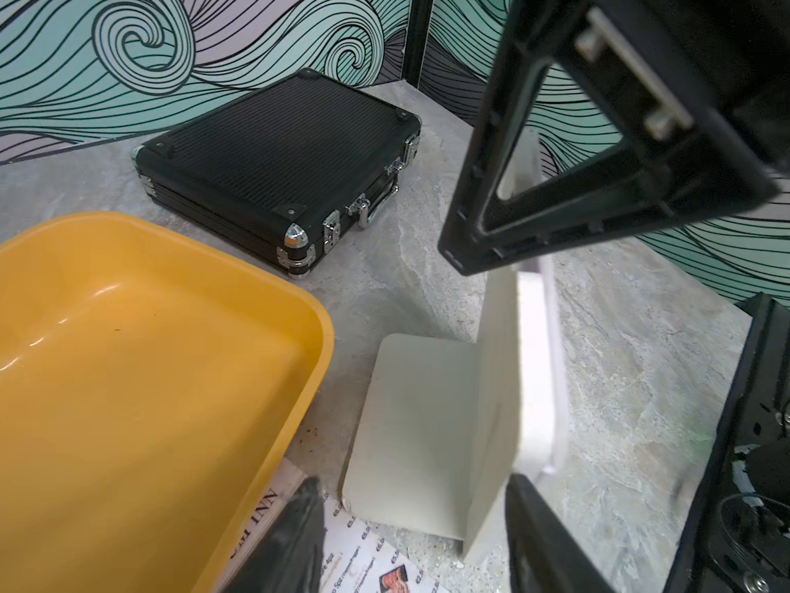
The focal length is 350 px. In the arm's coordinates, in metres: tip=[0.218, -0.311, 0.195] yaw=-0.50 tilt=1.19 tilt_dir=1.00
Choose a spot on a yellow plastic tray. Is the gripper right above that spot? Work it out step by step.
Yellow plastic tray: pixel (126, 362)
Spot straight below the gripper: (363, 559)
Error right in the image ~ -0.203 m
Error up in the image ~ 0.118 m
Image right, in the arm's axes = (cos(yaw), sin(yaw)) = (cos(-0.50), sin(-0.50)) = (0.878, -0.479)
Image up, in the arm's axes = (-sin(yaw), cos(yaw)) = (0.479, 0.878)
Move = error right * image right + error up * image up = -0.203 * (0.878, -0.479) + 0.118 * (0.479, 0.878) = (-0.122, 0.201) m
New position = tip + move = (0.218, -0.311) + (-0.122, 0.201) = (0.096, -0.110) m
Length of the move = sqrt((-0.122)**2 + 0.201**2) = 0.235 m
Lined up (within 0.02 m)? 0.235 >= 0.02, so no
